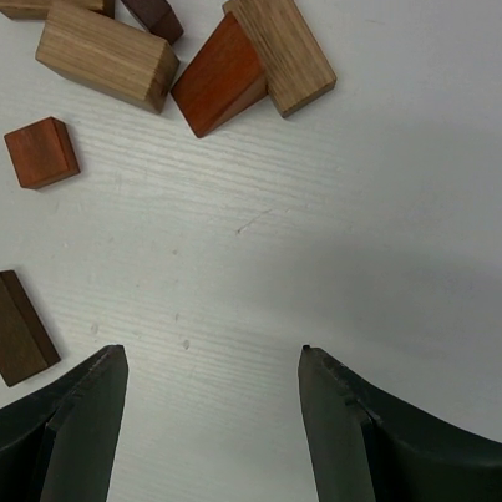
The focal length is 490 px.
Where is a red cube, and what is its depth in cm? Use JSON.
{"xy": [42, 152], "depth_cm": 25.2}
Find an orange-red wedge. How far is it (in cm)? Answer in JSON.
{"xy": [217, 76], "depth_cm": 22.6}
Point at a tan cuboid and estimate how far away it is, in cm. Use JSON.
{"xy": [105, 55], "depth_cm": 22.6}
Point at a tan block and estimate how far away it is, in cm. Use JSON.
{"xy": [279, 51], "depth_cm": 23.0}
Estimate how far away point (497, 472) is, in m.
0.043
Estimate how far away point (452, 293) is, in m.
0.245
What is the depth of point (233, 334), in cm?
26.4
